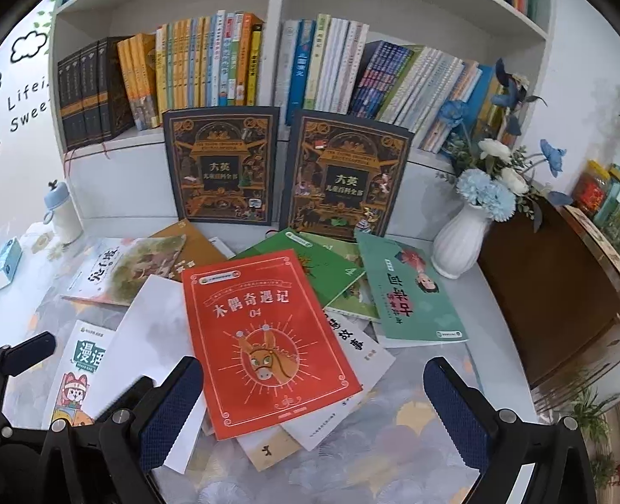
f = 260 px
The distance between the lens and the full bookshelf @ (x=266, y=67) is 34 cm.
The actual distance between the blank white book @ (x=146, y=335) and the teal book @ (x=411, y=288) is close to 41 cm.
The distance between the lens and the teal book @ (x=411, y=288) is 41 cm.
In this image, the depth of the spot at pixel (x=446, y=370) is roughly 8 cm.
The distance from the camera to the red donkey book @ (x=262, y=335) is 29 cm.
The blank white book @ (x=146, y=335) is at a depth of 30 cm.
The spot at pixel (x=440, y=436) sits 24 cm from the camera.
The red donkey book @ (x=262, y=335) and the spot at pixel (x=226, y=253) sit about 19 cm from each other.
